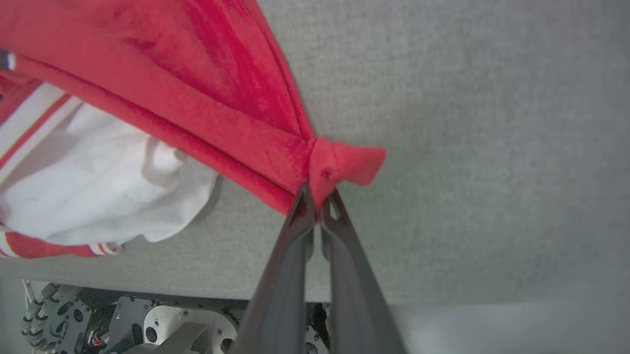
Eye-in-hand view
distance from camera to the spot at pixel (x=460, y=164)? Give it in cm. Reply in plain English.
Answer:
Roughly 10.5 centimetres.
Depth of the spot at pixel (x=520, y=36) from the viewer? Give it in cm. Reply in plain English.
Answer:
It's roughly 9.5 centimetres from the lens.
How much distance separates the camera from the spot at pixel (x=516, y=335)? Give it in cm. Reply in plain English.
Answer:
It's 11.7 centimetres away.
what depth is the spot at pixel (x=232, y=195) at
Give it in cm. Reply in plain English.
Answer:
I'd say 12.5 centimetres.
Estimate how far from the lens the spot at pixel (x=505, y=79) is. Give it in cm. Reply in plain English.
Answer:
The camera is 9.8 centimetres from the spot at pixel (x=505, y=79).
